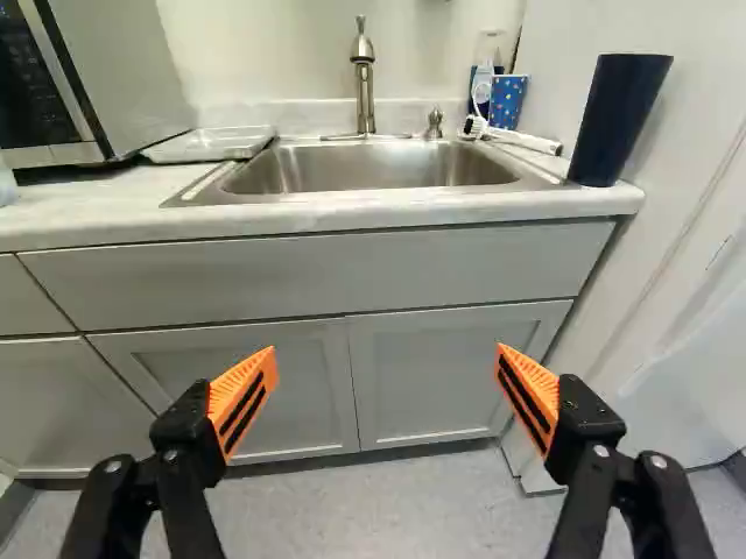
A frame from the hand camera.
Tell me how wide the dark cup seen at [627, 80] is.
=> 8.0 centimeters
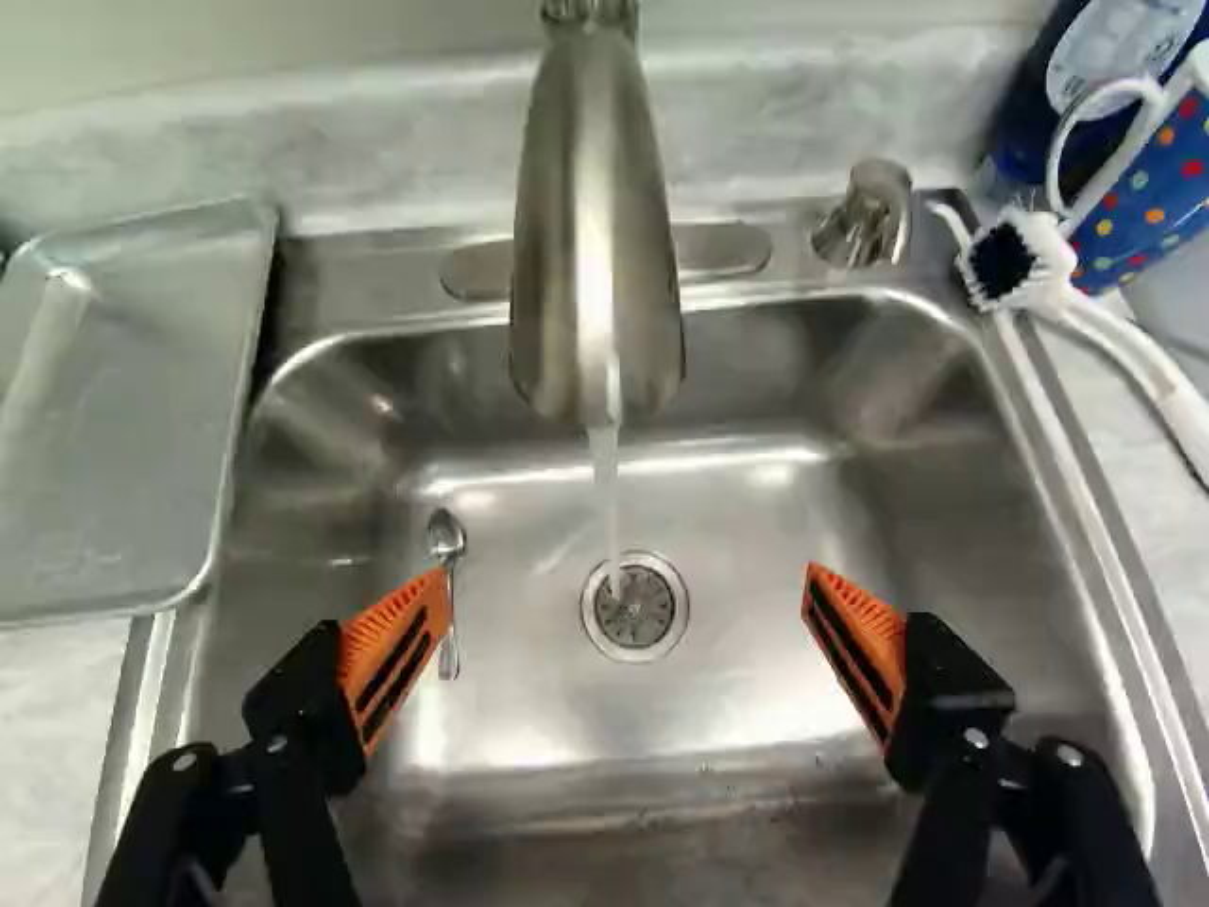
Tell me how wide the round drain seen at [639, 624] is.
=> 11.0 centimeters
